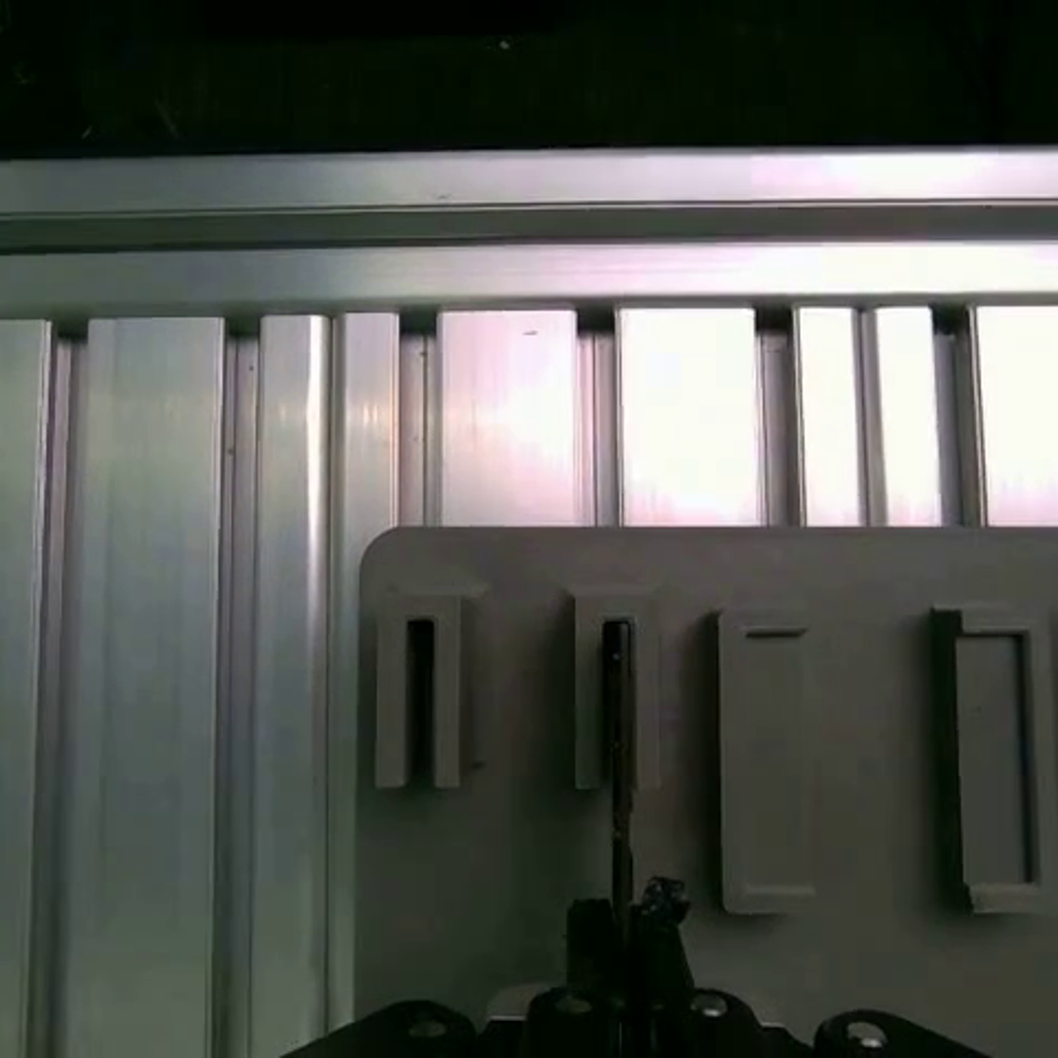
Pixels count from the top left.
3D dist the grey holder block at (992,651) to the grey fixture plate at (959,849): 4.0 cm
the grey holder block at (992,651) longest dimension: 5.9 cm
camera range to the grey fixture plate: 17.1 cm
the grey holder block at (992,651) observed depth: 17.3 cm
